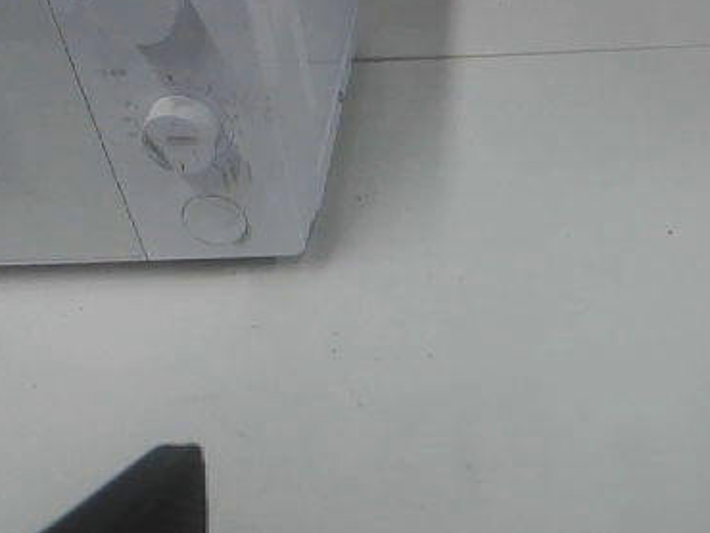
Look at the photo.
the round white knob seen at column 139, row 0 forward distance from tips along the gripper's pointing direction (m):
0.345
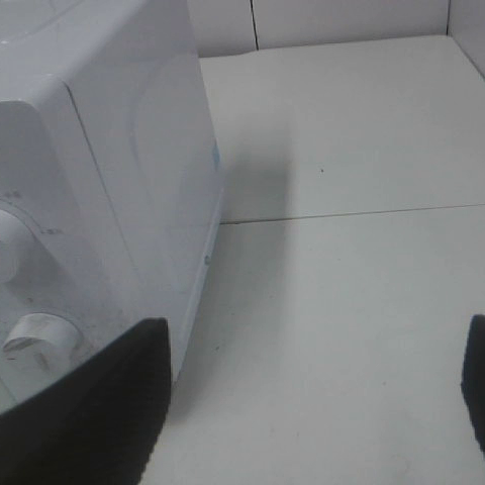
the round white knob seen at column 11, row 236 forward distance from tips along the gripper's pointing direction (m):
0.127
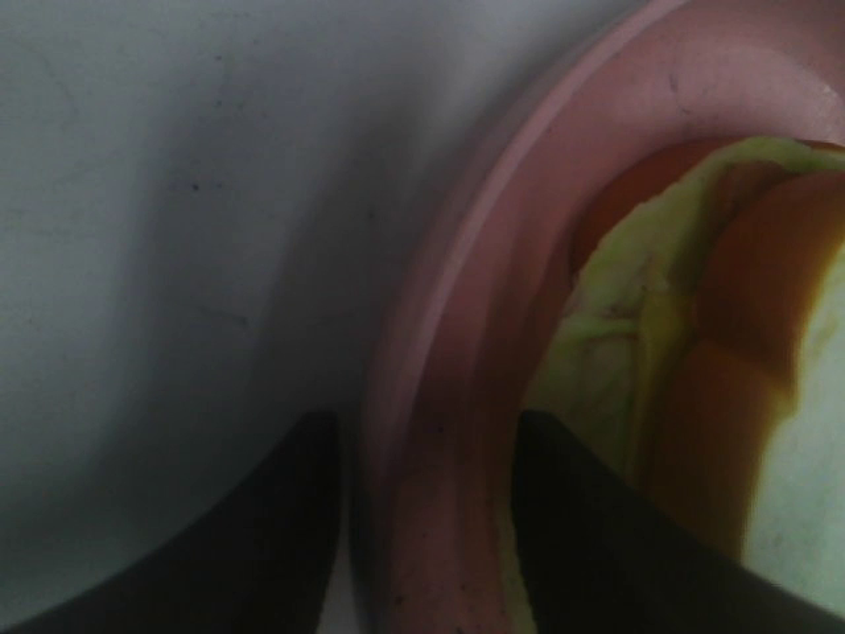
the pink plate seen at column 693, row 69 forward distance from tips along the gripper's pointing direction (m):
0.036
